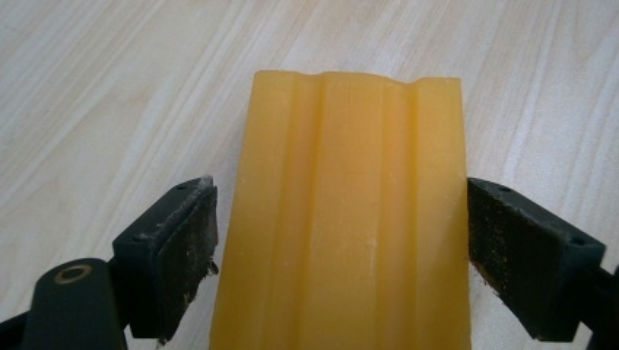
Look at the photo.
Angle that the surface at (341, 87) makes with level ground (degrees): 1°
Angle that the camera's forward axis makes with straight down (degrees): 17°
